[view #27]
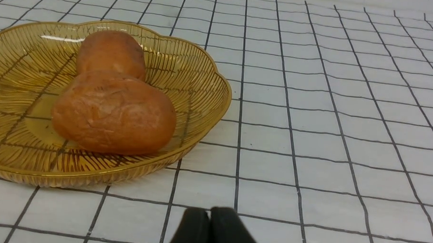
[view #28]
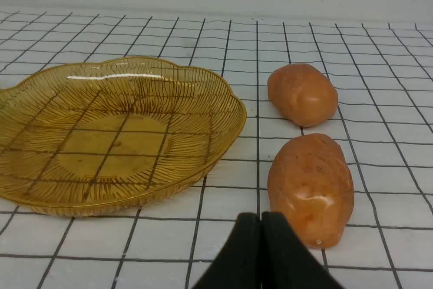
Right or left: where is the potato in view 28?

right

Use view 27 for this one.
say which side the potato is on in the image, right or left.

left

